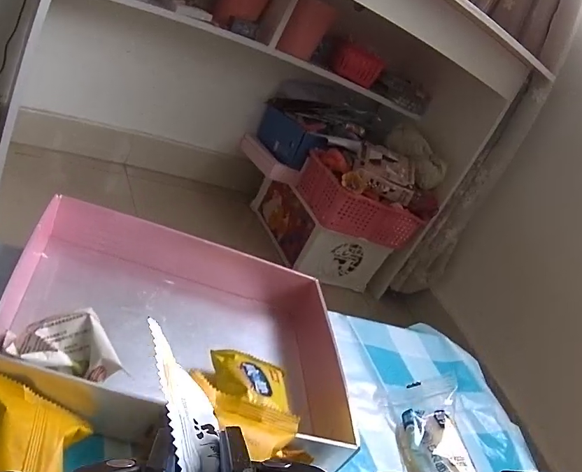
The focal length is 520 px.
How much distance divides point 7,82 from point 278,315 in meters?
0.823

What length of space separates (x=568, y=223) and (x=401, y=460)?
0.849 m

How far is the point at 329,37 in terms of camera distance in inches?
48.99

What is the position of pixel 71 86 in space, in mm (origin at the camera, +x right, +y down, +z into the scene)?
(-515, -381, 1156)

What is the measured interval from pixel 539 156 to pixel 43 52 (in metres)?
1.166

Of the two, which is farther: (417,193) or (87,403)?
(417,193)

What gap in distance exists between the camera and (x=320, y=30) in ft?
3.731

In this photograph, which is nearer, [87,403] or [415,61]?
[87,403]

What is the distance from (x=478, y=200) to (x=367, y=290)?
1.252ft

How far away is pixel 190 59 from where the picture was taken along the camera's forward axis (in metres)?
1.241

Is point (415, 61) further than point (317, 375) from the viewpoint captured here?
Yes

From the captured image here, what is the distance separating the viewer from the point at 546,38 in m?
1.062

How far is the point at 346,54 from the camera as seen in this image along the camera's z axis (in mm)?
1205

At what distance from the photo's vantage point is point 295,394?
1.343 feet

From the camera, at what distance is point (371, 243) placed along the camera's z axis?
4.138ft

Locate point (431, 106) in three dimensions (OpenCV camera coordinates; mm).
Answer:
(376, -348, 1327)

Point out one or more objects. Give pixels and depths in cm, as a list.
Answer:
- crumpled white wrapper [64,345]: 28.8 cm
- pink box [326,345]: 42.5 cm
- white bookshelf [274,21]: 109.1 cm
- white packet [194,426]: 12.7 cm

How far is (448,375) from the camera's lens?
57.2 cm
